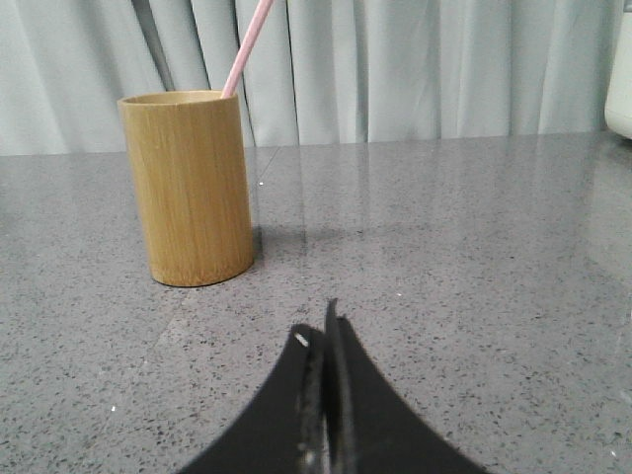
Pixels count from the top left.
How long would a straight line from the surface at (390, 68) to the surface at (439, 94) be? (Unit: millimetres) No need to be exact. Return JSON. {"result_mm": 85}
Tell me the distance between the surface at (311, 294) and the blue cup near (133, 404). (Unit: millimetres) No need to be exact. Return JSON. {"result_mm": null}
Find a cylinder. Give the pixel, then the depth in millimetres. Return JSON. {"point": [190, 186], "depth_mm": 327}
